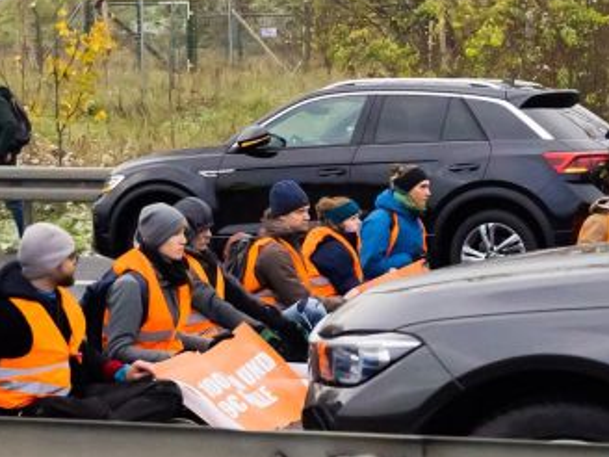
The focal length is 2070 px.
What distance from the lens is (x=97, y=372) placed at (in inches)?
332

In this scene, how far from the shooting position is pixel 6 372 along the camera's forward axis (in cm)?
758

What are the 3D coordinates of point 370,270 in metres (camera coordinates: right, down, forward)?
(0.39, 0.25, 12.23)

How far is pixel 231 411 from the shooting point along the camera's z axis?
8280 mm

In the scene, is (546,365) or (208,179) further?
(208,179)

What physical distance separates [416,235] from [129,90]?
18.9 m

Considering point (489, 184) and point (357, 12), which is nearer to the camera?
point (489, 184)

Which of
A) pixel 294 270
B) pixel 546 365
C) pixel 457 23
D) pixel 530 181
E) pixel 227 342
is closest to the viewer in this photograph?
pixel 546 365

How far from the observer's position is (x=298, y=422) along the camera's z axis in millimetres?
8511

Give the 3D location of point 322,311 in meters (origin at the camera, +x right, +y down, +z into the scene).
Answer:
(0.09, 0.42, 10.51)

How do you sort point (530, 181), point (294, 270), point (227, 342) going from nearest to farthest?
point (227, 342), point (294, 270), point (530, 181)

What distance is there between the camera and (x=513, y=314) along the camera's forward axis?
5.33 meters

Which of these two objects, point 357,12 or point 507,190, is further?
point 357,12

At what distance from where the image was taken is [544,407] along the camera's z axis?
17.2ft

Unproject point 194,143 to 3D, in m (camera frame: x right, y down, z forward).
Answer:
(-1.38, -1.06, 25.94)

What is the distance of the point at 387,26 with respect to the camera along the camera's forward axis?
28274mm

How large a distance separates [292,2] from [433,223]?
2601 centimetres

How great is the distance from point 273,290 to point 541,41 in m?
13.9

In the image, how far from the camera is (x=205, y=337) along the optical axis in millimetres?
9391

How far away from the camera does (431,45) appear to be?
26.9 meters

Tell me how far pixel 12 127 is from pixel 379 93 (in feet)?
18.2

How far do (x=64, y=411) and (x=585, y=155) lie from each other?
7996 millimetres

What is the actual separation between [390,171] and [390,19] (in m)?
13.0
